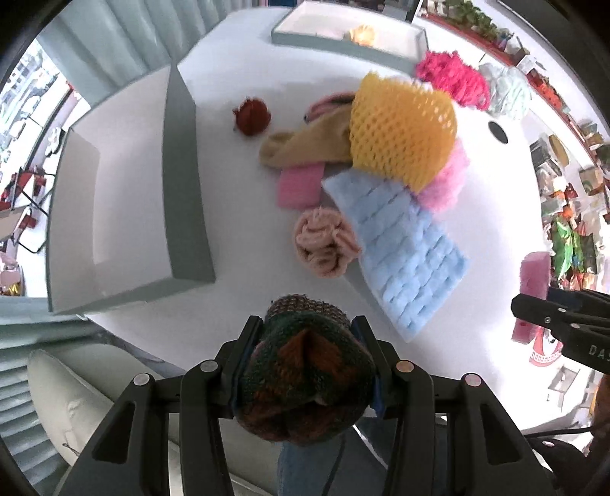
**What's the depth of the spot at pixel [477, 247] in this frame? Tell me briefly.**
That's 25.4cm.

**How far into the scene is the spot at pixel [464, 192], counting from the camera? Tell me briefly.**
Maybe 26.2cm.

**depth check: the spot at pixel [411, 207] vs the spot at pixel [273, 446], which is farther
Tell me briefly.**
The spot at pixel [273, 446] is more distant.

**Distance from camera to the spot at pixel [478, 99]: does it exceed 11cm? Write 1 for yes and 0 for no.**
1

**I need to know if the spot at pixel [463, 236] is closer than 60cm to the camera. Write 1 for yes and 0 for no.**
1

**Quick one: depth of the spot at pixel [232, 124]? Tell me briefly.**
26.2cm.

